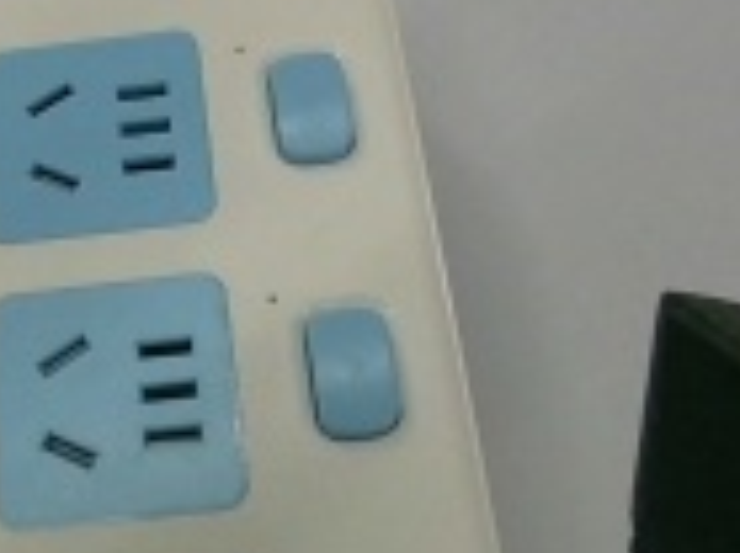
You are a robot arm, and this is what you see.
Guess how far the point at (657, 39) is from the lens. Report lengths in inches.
8.8 in.

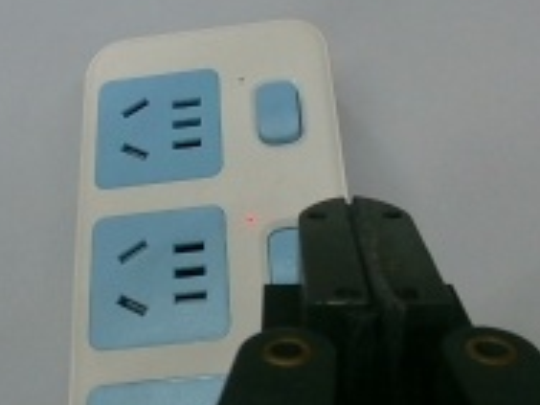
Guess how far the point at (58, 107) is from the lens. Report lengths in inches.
8.4 in.

